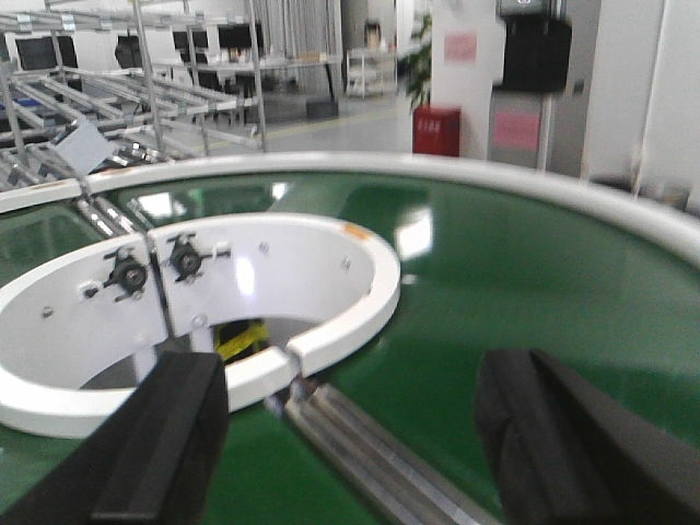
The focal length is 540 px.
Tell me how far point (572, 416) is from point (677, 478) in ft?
0.073

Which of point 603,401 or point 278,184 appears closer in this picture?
point 603,401

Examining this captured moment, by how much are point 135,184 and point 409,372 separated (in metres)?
1.071

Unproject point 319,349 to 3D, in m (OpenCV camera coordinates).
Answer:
(-0.039, 0.126, 0.658)

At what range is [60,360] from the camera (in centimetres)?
88.0

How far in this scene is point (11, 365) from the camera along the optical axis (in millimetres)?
747

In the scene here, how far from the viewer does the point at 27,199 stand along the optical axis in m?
1.314

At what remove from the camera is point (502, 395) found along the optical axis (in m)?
0.105

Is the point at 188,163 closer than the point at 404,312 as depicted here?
No

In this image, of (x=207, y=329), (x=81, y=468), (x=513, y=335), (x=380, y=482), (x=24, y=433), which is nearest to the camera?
(x=81, y=468)

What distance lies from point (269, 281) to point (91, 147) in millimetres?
1014

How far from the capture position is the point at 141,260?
39.77 inches

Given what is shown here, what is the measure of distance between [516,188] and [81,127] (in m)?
1.346

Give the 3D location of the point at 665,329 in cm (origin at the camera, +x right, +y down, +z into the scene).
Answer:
(41.3, 11.0, 72.1)

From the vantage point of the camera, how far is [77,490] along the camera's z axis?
0.077m

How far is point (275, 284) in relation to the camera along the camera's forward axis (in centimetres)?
110.7

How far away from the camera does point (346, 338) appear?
685 mm

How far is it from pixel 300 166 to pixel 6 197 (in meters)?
0.724

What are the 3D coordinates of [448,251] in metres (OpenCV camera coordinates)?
(0.177, 0.009, 0.987)

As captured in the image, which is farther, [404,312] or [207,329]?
[207,329]

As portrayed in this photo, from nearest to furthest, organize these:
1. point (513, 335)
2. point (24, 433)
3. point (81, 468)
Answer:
1. point (81, 468)
2. point (24, 433)
3. point (513, 335)

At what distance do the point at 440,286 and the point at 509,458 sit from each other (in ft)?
2.529

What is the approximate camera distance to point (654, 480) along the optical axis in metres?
0.074
